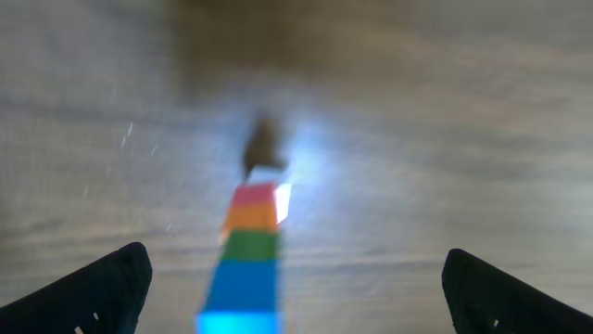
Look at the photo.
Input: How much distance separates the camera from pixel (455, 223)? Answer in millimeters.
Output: Approx. 242 millimeters.
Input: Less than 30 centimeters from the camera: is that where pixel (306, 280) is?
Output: Yes.
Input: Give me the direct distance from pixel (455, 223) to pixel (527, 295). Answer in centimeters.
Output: Approx. 18.9 centimeters.
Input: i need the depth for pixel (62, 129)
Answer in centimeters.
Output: Approx. 20.3 centimeters.
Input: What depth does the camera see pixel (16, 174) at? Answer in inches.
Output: Approx. 8.5 inches.
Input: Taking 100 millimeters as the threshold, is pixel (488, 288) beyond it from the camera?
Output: No.
